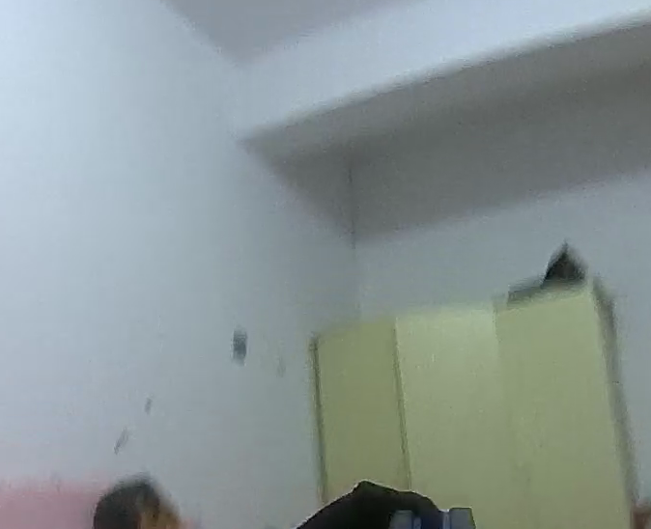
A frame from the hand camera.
Question: In terms of distance from the camera, does the point at (138, 2) exceed the point at (557, 166)?
Answer: no

Question: How far from the camera would you say the point at (301, 402) is, in m? Tell me briefly.
Answer: 2.51 m from the camera.

Question: Taking the point at (432, 471) as the closer one, how much farther is the point at (489, 145), in m? Tell me briefly.
Answer: 0.77 m.

Question: How far from the point at (301, 402) is the point at (138, 2), in m? Tell me briefly.
Answer: Roughly 1.48 m in a straight line.

